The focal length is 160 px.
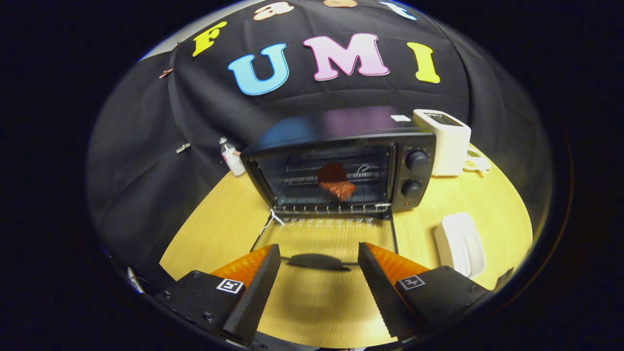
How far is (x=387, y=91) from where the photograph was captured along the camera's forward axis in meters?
0.571

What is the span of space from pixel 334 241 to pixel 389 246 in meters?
0.102

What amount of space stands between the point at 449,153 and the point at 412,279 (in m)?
0.382

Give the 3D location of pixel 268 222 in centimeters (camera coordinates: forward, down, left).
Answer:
(33.0, 10.2, 10.7)

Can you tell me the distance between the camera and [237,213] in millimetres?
415

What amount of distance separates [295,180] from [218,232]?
0.928 feet

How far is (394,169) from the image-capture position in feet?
0.759

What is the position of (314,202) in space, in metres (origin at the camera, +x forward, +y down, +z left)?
(0.347, 0.052, 0.005)

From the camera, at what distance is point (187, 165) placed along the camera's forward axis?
2.555 feet

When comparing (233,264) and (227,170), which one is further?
(227,170)

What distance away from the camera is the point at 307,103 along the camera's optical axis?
0.666 metres

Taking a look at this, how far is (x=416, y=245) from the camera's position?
22.1 centimetres

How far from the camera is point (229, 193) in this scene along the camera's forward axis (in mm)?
521

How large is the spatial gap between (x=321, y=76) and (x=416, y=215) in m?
0.708

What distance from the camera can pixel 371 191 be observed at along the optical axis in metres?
0.334

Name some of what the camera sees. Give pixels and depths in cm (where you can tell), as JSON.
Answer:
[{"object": "black toaster oven", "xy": [341, 165], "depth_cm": 33.4}, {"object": "white plate-like dish", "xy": [460, 244]}, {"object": "white toaster", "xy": [445, 141], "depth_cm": 27.4}, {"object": "small white bottle", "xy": [232, 159], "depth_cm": 55.5}, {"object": "table", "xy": [468, 204]}]

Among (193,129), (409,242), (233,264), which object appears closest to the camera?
(233,264)

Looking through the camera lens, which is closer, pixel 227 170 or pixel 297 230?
pixel 297 230
